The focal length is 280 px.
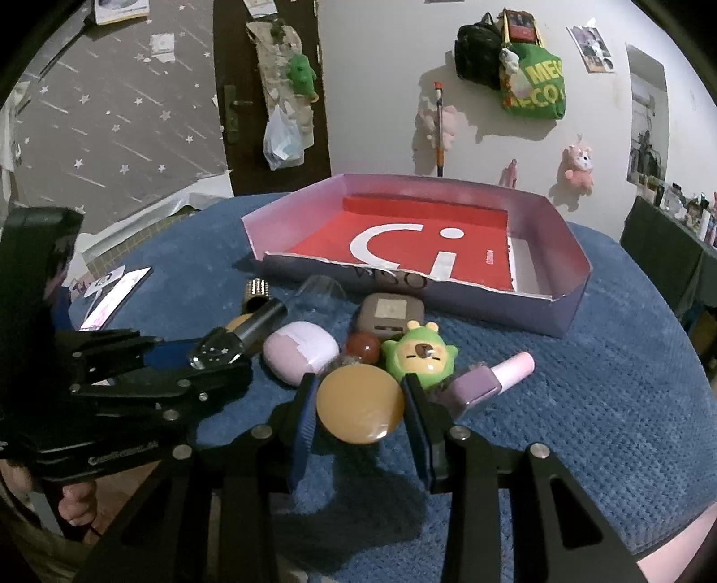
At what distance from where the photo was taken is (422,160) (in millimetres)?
1306

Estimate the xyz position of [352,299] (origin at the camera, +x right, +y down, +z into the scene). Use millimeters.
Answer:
(-6, -11, 246)

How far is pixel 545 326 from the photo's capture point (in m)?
0.182

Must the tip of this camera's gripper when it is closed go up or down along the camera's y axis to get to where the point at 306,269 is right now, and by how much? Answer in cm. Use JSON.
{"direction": "up", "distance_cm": 7.4}

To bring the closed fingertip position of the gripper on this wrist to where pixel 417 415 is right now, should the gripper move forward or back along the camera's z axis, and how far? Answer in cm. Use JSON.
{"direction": "back", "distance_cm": 4.4}

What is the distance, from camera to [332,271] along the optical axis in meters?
0.230

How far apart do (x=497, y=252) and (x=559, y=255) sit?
8.4cm

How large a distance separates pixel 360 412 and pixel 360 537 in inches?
2.71

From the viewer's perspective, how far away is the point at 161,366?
14.6 cm

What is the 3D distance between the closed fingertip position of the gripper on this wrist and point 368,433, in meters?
0.033

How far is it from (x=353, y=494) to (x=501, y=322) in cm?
16.6

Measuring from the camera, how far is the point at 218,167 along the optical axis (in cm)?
77.8

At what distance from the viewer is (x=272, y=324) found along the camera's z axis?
7.59 inches

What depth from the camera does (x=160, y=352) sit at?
14.4 cm

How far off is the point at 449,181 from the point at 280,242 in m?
0.246

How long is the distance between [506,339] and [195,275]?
0.362 metres

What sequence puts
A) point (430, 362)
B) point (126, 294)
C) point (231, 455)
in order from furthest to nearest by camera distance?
1. point (126, 294)
2. point (430, 362)
3. point (231, 455)

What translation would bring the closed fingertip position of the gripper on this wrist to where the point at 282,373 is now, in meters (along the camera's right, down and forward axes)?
(-0.050, 0.003, 0.038)

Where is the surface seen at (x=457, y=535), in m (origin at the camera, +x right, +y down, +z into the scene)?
(0.020, 0.046, 0.040)

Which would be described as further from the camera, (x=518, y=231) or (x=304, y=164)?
(x=304, y=164)

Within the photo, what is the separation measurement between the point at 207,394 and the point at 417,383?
4.10 inches

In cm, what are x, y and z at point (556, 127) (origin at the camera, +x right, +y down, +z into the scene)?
(97.5, -90.6, 85.6)

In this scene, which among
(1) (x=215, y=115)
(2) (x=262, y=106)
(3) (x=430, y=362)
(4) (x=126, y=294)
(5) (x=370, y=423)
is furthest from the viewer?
(2) (x=262, y=106)

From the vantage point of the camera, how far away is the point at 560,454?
0.372 feet

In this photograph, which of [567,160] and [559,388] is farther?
[567,160]

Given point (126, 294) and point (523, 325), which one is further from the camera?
point (126, 294)

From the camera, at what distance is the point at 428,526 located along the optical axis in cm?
10.0
